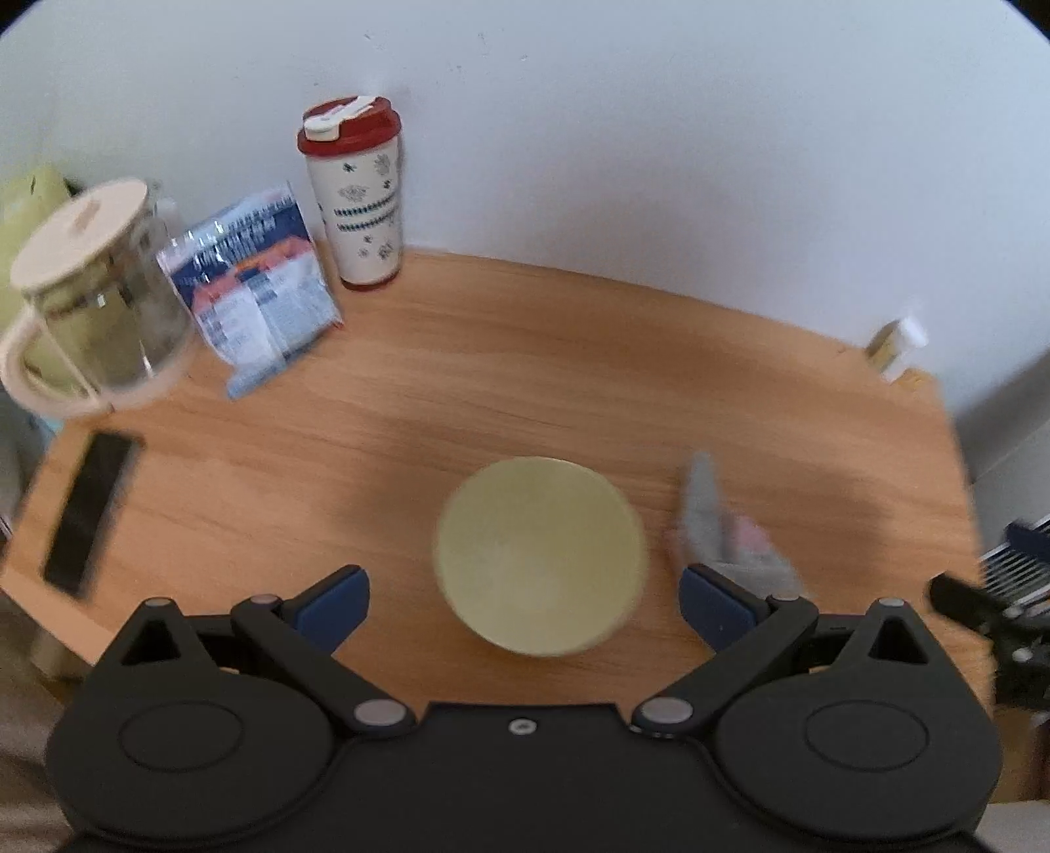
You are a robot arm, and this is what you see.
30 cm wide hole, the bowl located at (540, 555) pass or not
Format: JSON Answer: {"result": true}
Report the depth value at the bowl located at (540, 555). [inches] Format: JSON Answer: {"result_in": 11.4}
